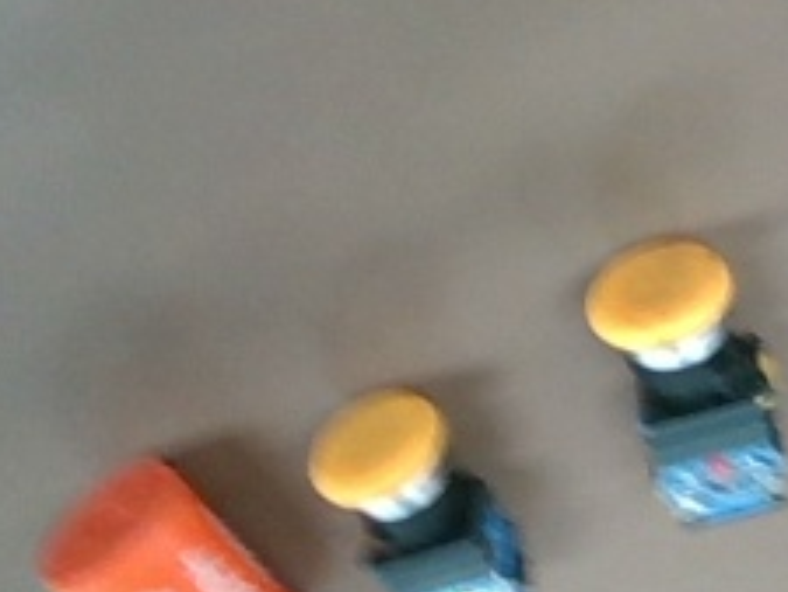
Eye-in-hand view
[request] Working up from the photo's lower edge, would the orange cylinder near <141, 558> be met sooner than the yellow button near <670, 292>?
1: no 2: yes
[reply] 2
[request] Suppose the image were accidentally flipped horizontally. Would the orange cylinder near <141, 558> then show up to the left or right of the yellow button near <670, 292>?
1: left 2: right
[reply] 2
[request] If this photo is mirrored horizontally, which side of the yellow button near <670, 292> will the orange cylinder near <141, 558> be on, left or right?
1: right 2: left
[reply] 1
